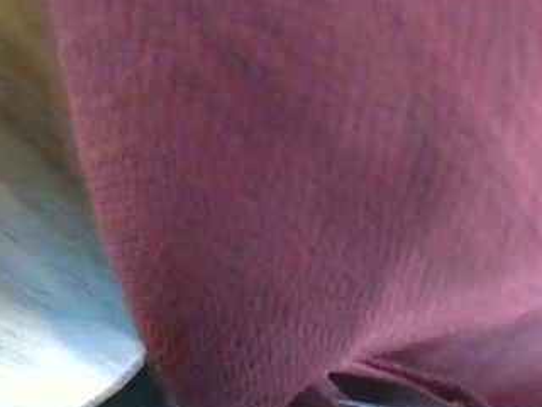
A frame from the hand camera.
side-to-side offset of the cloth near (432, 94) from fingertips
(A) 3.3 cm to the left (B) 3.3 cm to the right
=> B
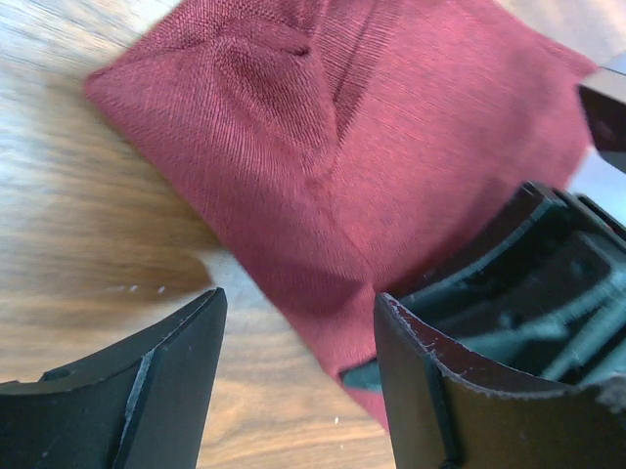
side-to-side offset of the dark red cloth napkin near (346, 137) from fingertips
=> 2.0 cm to the right
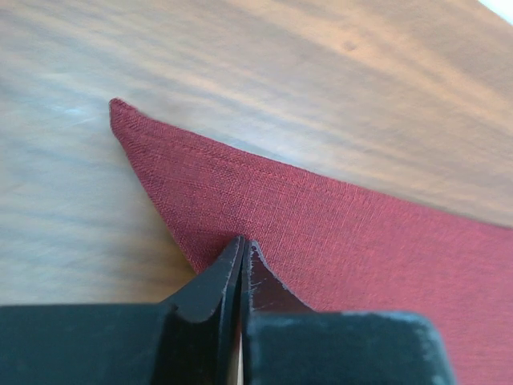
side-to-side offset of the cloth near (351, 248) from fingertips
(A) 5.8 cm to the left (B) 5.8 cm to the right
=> B
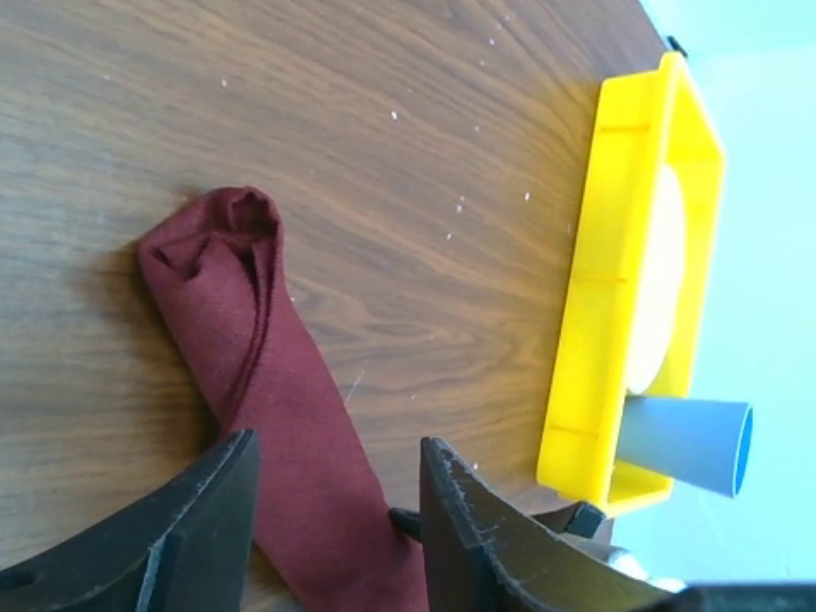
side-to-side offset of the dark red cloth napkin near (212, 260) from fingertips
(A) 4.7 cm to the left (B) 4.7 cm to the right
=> A
